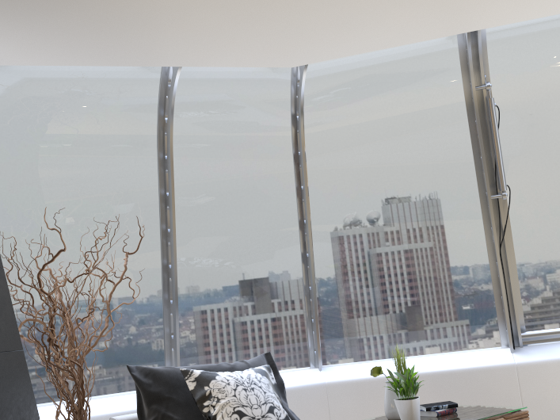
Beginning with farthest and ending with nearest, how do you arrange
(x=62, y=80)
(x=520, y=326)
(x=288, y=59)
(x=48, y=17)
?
(x=520, y=326), (x=62, y=80), (x=288, y=59), (x=48, y=17)

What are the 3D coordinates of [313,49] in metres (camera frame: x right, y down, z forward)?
(0.22, -1.06, 4.66)

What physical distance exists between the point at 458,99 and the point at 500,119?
381 mm

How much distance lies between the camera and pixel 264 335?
6.23 meters

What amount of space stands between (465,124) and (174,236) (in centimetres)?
256

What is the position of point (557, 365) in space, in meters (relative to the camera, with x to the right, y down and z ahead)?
(2.16, 1.21, 5.40)

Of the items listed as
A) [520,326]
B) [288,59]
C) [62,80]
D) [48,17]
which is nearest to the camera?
[48,17]

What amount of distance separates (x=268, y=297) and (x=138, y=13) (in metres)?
3.03

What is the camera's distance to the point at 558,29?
5.35m

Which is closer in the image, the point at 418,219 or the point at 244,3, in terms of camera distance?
the point at 244,3

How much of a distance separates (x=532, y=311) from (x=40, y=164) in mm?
4205

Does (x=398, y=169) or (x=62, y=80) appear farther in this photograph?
(x=398, y=169)

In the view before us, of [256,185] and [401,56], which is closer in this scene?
[401,56]

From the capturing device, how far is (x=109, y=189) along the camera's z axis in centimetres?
569

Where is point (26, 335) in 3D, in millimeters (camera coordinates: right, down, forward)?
(-1999, 991, 5603)

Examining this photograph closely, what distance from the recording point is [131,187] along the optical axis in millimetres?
5740

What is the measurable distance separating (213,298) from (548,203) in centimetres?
293

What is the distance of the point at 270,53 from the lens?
15.2ft

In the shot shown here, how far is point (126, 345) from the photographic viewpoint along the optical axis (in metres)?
5.86

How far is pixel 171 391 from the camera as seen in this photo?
4228 mm

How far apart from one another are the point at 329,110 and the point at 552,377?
9.19 ft

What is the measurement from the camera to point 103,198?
5.68 m

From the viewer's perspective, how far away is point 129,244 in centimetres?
578
